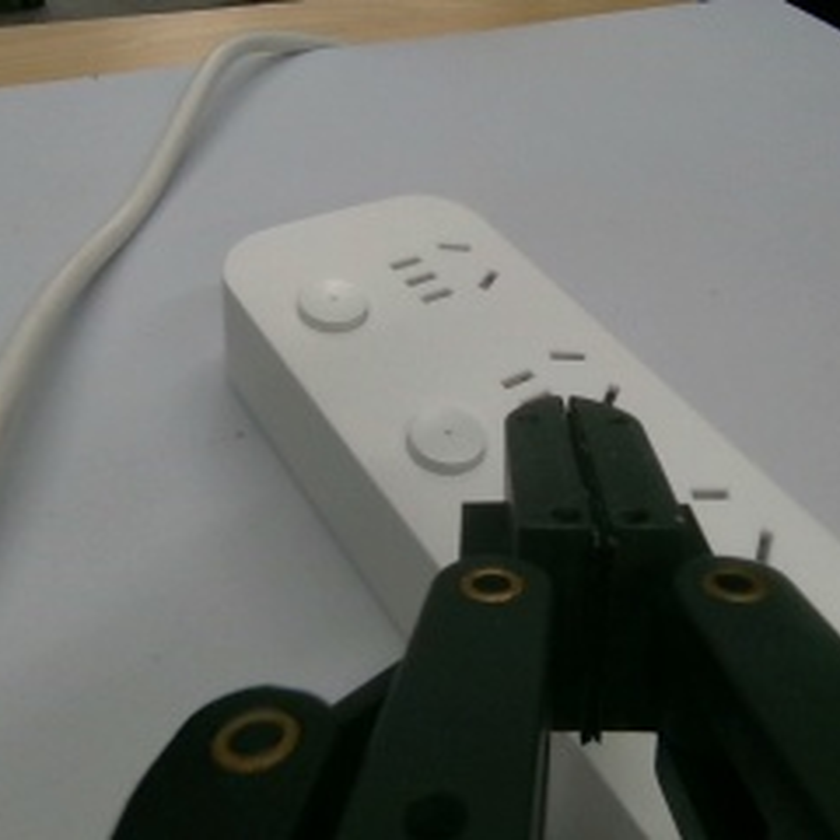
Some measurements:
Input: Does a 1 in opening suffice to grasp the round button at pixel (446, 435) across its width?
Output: yep
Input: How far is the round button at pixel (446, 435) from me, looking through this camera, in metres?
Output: 0.138
